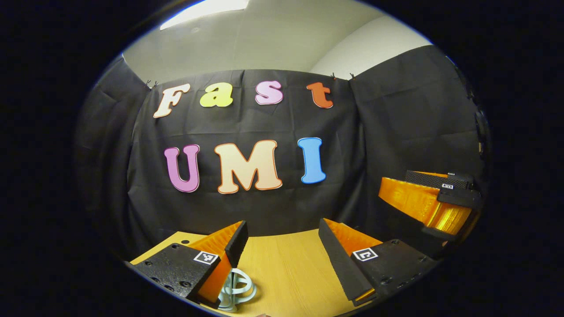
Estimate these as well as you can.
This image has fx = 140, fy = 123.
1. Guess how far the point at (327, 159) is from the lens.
81 cm
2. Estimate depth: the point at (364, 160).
87 cm
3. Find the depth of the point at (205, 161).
69 cm
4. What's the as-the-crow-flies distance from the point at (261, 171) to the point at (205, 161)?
31 cm
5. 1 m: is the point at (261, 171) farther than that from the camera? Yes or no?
no
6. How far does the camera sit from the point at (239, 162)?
71 cm
